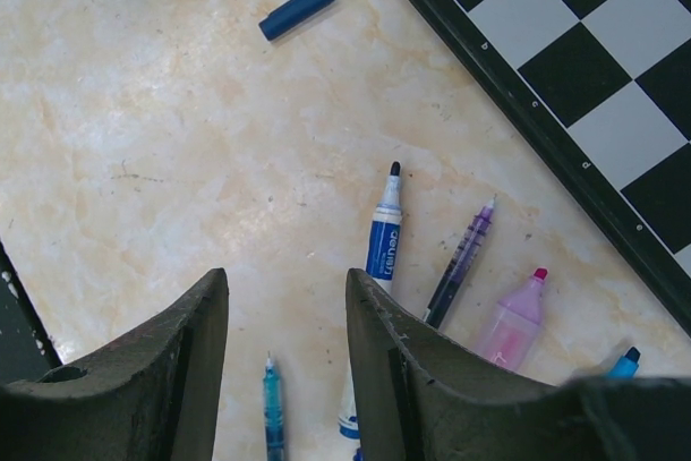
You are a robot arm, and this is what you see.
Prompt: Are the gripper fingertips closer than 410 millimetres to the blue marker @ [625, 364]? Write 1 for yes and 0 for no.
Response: 1

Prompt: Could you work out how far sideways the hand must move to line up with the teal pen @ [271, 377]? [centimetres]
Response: left by 1.1 centimetres

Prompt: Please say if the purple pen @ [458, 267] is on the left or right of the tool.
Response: right

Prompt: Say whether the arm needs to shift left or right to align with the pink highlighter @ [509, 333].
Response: right

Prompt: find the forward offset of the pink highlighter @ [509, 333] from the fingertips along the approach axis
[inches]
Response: around 0.9 inches

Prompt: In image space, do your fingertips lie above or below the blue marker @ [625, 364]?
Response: above

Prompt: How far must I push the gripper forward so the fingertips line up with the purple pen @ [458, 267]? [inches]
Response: around 2.1 inches

